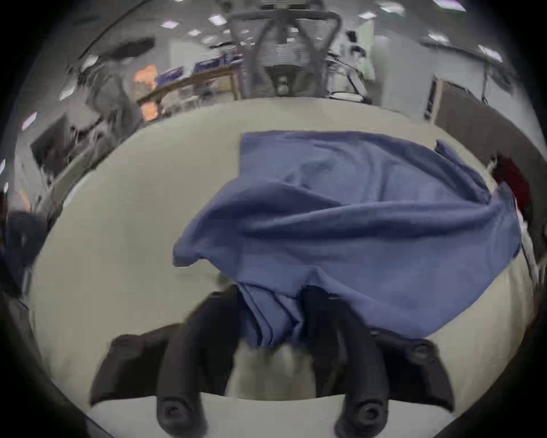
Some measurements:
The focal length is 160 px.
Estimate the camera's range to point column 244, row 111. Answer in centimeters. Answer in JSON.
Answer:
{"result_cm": 40.1}
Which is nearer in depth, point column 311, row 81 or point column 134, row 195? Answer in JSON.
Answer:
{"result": "point column 134, row 195"}
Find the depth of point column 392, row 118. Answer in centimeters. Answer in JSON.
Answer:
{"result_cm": 37.4}
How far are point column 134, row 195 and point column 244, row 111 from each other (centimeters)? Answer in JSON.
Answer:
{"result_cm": 37.3}
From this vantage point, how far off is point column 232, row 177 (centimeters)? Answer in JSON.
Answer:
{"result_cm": 19.0}
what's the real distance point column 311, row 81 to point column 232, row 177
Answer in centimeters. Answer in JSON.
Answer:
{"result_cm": 88.8}
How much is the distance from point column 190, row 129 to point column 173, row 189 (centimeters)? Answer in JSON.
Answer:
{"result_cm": 27.4}
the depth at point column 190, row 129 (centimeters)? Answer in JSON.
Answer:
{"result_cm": 34.9}
